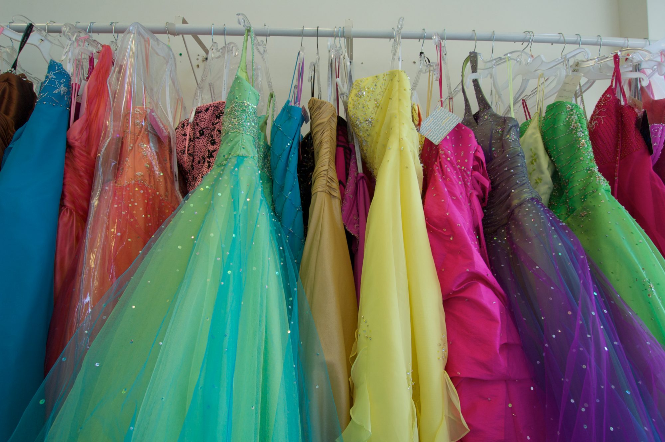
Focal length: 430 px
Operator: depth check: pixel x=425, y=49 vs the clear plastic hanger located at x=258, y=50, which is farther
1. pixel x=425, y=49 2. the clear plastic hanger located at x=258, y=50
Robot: 1
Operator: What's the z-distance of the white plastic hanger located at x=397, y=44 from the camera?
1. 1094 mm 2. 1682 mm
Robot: 1
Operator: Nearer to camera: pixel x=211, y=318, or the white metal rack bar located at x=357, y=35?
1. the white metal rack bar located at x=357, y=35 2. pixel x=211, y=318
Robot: 2
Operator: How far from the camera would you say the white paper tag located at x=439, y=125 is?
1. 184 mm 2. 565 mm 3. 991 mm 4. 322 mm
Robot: 3
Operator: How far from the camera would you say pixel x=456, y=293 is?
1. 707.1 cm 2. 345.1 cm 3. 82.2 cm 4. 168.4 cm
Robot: 3
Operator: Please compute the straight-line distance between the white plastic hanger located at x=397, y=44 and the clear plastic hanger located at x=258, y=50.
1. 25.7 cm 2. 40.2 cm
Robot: 2
